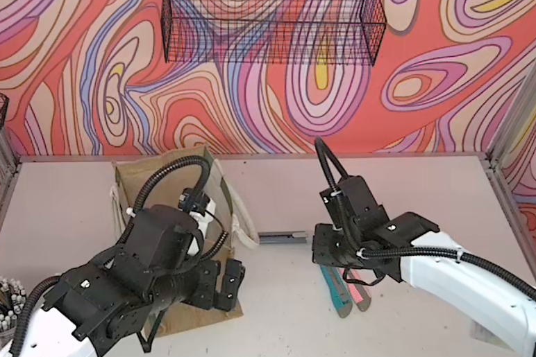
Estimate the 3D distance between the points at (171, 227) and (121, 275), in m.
0.076
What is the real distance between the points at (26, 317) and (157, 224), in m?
0.151
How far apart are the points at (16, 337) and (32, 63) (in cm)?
77.5
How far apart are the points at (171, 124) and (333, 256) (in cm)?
57.6
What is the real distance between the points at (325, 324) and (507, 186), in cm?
62.5
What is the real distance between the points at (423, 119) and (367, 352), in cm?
57.8
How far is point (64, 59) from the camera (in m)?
1.059
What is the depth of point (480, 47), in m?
1.049
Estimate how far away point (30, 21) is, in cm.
99.4
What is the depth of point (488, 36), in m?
1.021
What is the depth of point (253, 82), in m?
1.111
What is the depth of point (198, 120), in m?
1.188
